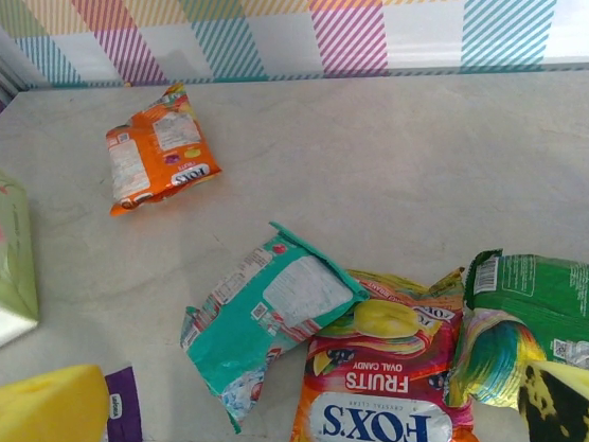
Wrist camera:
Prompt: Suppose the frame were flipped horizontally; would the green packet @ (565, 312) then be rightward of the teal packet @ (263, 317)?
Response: No

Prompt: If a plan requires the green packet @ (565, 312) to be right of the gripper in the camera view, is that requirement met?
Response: Yes

